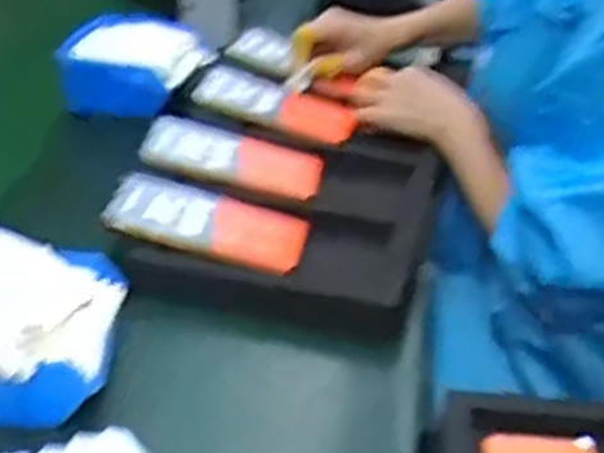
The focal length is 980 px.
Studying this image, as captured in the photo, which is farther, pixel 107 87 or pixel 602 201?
pixel 107 87

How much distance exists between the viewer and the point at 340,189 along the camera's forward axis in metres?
0.893

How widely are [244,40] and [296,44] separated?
61 millimetres

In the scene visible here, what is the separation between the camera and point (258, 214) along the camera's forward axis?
0.837 m

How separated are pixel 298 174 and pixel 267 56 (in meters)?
0.228

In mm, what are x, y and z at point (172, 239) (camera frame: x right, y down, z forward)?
(-104, 10, 782)

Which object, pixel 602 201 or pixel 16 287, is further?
pixel 602 201

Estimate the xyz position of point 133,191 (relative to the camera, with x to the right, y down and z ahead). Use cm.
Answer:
(-14.3, -3.0, 82.8)

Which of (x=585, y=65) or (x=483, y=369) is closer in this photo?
(x=585, y=65)

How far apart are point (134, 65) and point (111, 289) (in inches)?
15.24

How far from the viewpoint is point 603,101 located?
0.742 meters

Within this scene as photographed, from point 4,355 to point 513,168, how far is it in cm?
44.7

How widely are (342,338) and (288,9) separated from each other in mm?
695

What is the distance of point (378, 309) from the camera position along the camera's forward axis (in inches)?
29.16

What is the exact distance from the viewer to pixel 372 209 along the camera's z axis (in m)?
0.862

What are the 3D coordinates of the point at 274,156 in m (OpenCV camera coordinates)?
(-0.026, -0.065, 0.928)

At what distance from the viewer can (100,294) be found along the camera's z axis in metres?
0.679

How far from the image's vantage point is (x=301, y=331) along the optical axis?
745 millimetres

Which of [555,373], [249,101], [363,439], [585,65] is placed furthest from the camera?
[249,101]

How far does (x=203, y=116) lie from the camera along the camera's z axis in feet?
3.160

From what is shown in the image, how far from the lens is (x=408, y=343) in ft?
2.328

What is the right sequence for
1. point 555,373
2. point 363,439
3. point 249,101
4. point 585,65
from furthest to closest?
point 249,101 → point 555,373 → point 585,65 → point 363,439

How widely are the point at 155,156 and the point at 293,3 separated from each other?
0.519 meters
